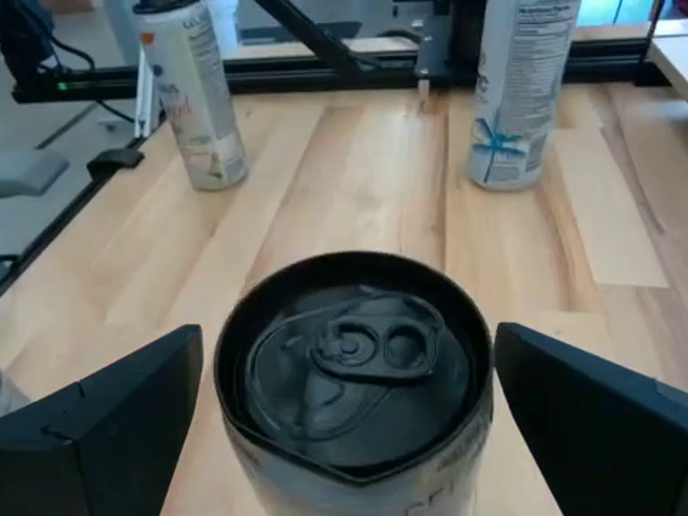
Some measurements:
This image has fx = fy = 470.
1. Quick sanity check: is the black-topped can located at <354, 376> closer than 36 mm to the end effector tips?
Yes
